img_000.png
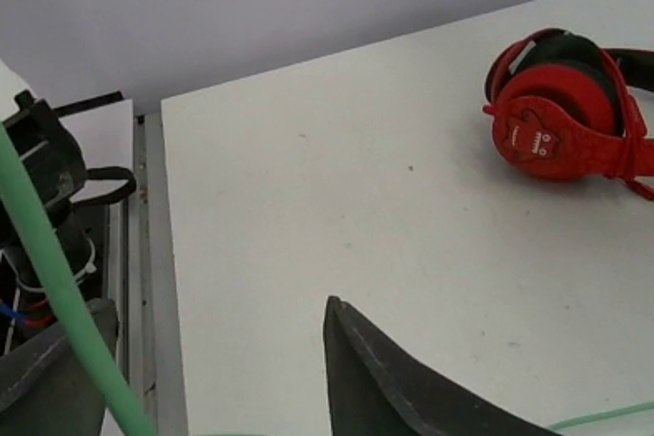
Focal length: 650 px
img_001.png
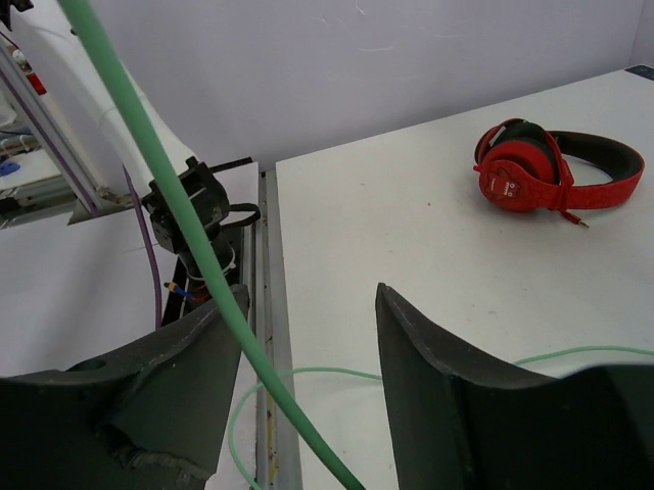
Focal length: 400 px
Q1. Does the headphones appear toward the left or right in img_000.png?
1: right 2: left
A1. 1

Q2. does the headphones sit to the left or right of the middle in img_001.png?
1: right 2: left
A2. 1

